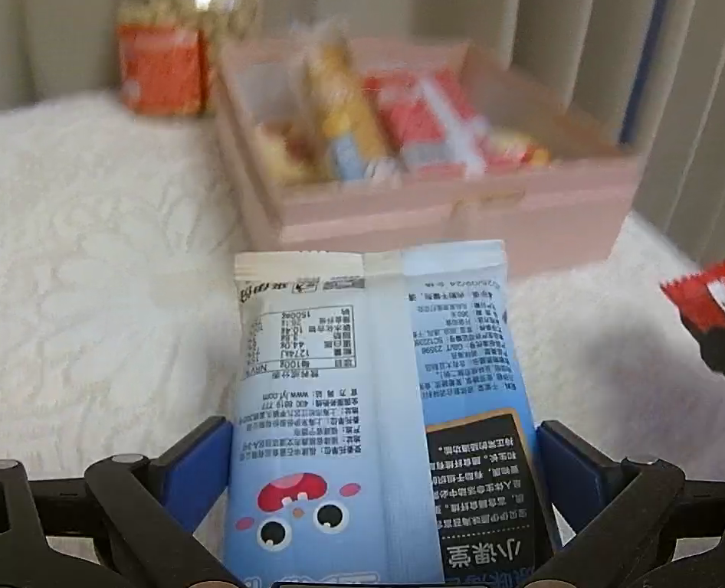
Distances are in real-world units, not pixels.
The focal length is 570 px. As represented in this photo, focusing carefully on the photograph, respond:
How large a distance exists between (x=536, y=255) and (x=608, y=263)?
0.204 ft

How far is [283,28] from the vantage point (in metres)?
0.486

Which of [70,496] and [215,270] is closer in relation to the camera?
[70,496]

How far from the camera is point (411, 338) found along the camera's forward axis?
13.8 cm

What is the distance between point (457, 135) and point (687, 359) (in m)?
0.174

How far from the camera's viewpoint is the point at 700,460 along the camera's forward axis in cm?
21.6

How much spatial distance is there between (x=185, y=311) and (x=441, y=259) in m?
0.152

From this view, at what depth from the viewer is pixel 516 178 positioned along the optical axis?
254mm

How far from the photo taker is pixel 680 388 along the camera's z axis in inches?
9.76

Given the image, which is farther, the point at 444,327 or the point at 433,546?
the point at 444,327

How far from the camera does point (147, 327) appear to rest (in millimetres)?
253

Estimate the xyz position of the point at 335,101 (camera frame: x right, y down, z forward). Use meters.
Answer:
(-0.015, -0.106, 0.305)

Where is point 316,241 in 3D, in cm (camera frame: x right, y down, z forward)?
(-1.9, -2.2, 23.5)

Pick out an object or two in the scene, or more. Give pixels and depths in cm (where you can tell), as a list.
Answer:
- light blue snack packet (372, 382): 13.0 cm
- red packet (724, 298): 22.9 cm
- pink box (456, 221): 25.5 cm
- white lace cloth (34, 282)

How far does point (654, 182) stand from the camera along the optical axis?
2.349ft

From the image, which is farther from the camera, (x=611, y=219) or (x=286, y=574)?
(x=611, y=219)

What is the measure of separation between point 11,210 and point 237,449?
0.285 metres

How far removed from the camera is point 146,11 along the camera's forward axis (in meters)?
0.362
